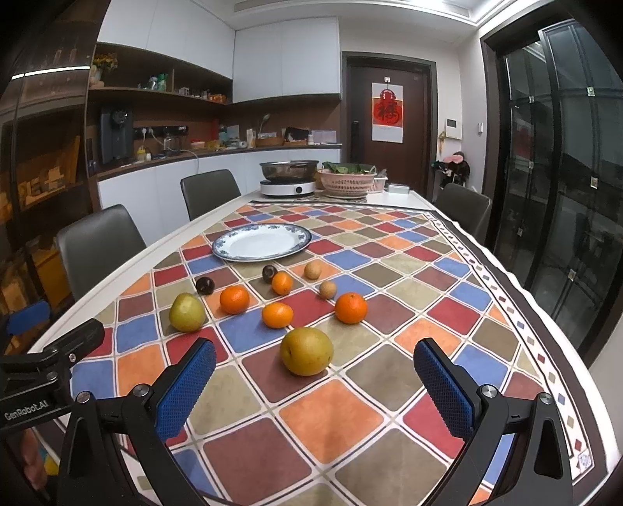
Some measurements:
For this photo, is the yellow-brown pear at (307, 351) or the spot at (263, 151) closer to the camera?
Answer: the yellow-brown pear at (307, 351)
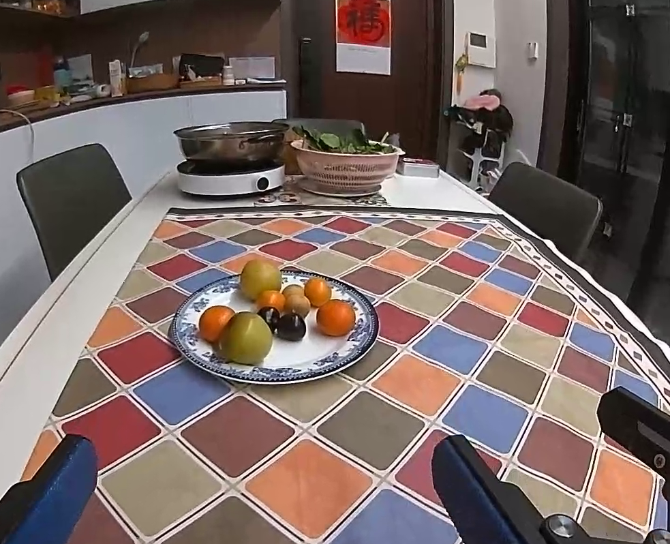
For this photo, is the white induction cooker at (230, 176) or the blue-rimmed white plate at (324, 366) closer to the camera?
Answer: the blue-rimmed white plate
